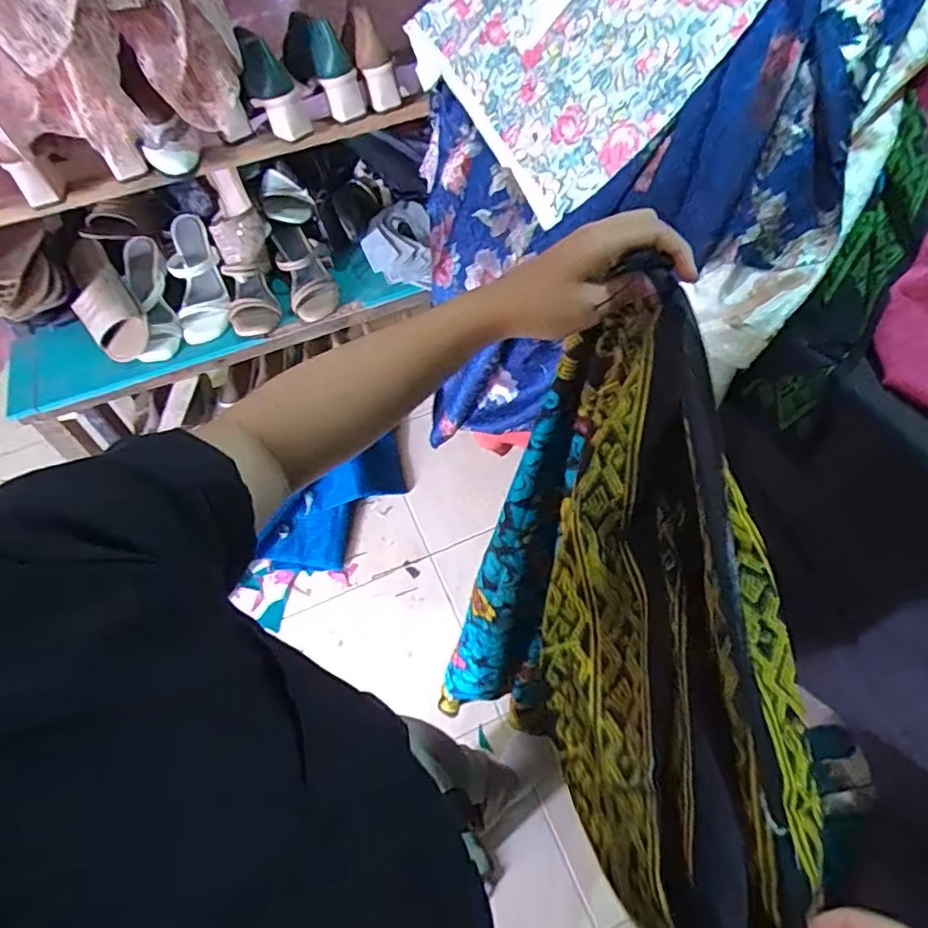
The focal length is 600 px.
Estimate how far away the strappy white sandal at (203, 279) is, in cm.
103.6
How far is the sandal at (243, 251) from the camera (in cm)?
102.8
